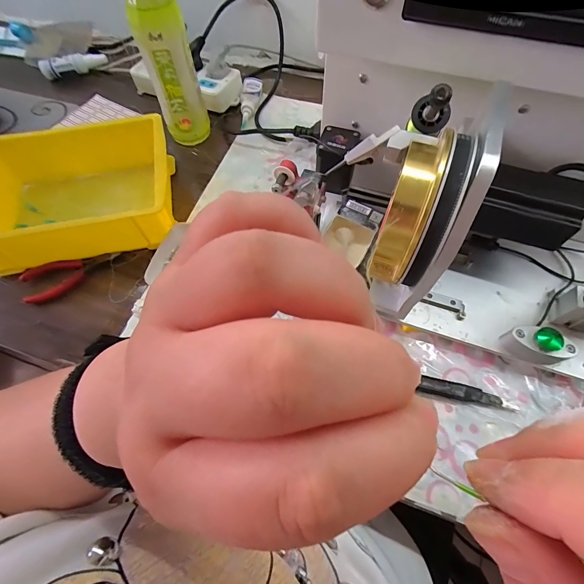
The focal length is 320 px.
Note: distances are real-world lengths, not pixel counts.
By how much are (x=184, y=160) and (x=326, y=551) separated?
1.736 feet

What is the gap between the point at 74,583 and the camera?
0.138 m

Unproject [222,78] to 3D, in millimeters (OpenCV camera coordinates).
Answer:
(-115, -356, 539)

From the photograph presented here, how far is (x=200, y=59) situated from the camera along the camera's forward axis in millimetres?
547

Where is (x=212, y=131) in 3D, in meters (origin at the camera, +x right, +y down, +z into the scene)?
(-0.131, -0.265, 0.535)

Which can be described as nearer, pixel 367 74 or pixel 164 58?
pixel 367 74

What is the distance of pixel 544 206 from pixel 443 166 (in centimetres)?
17.6

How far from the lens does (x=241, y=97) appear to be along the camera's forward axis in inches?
21.43

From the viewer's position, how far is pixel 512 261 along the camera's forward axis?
38.4 cm

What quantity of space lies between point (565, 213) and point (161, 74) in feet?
1.607

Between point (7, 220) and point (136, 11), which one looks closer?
point (136, 11)

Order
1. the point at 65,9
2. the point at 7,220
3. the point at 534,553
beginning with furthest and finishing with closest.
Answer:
the point at 65,9
the point at 7,220
the point at 534,553

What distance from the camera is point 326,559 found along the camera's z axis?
0.690 ft

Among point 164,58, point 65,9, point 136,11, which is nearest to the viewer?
point 136,11

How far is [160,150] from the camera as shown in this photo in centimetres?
43.2

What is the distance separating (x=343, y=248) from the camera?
1.230 ft

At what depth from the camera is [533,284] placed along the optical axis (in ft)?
1.212

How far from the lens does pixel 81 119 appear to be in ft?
1.834

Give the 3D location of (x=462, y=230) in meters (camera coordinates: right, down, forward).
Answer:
(0.113, -0.041, 0.215)

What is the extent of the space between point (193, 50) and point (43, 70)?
1.007 ft

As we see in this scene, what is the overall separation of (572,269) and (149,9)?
22.34 inches

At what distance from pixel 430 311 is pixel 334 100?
9.93 inches

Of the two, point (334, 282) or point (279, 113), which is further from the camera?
point (279, 113)
